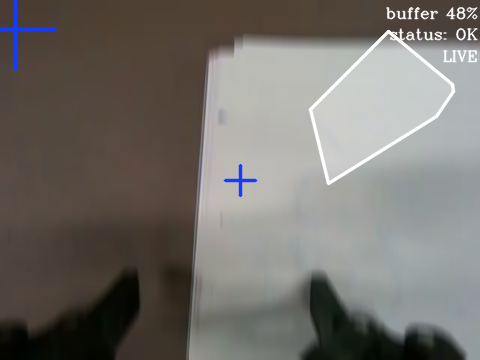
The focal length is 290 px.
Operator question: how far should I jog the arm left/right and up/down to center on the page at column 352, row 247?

right: 63 millimeters / up: 21 millimeters

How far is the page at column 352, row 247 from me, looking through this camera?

approx. 141 millimeters

